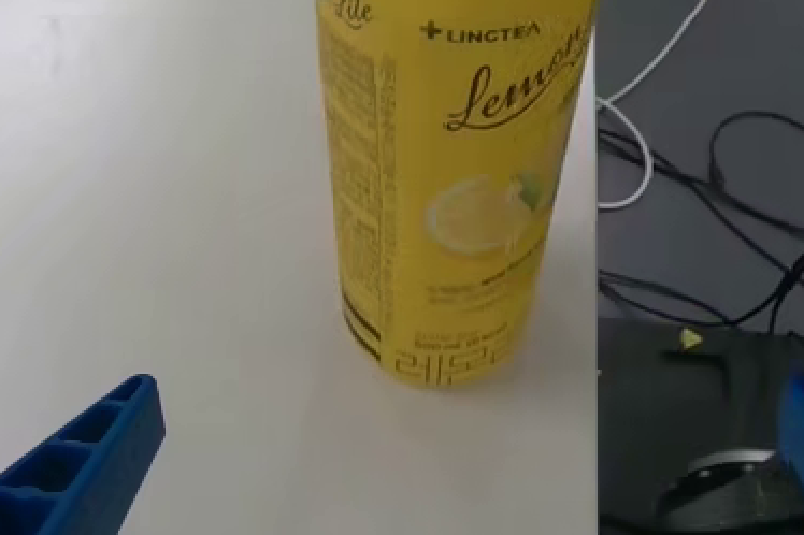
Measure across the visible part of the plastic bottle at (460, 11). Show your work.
Real size ~ 5.9 cm
Edges: (317, 11), (594, 11)
Size in pixels = 594 - 317 = 277 px
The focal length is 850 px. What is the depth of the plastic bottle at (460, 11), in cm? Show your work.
Distance from the camera = focal length * real size / size in pixels = 850 * 5.9 / 277 = 18.1 cm
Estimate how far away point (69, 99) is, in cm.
35.0
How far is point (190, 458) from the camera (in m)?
0.252
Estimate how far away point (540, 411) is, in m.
0.269
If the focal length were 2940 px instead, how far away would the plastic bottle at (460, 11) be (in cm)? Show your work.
Distance from the camera = focal length * real size / size in pixels = 2940 * 5.9 / 277 = 62.6 cm
